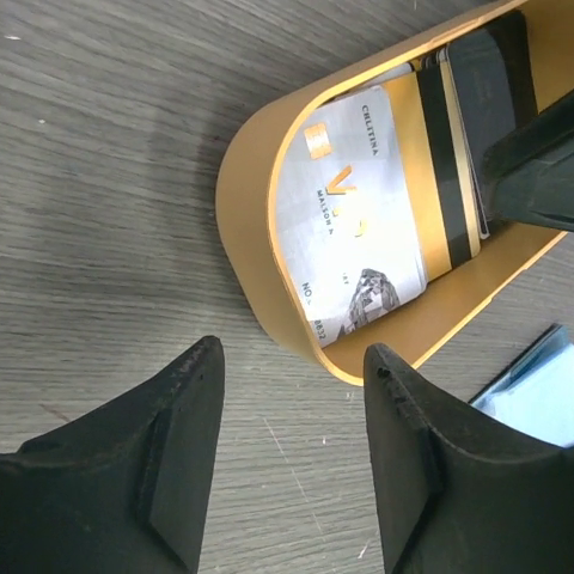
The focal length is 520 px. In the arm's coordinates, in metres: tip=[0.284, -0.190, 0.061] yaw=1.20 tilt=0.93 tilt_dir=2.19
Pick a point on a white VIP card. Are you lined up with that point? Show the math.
White VIP card: at (343, 209)
Where the gripper would land if it went straight down: (216, 325)
Offset right in the image: about 0.043 m
Offset up in the image: about 0.041 m
Image right, in the arm's axes = (cos(yaw), sin(yaw)) = (cos(1.20), sin(1.20)) = (0.362, 0.932)
Image up, in the arm's axes = (-sin(yaw), cos(yaw)) = (-0.932, 0.362)
Move = offset right * image right + offset up * image up = 0.043 * (0.362, 0.932) + 0.041 * (-0.932, 0.362) = (-0.023, 0.055) m
New position = tip + move = (0.284, -0.190) + (-0.023, 0.055) = (0.261, -0.135) m
Distance to move = sqrt((-0.023)^2 + 0.055^2) = 0.060 m
Lined up (within 0.02 m)? 0.060 >= 0.02, so no
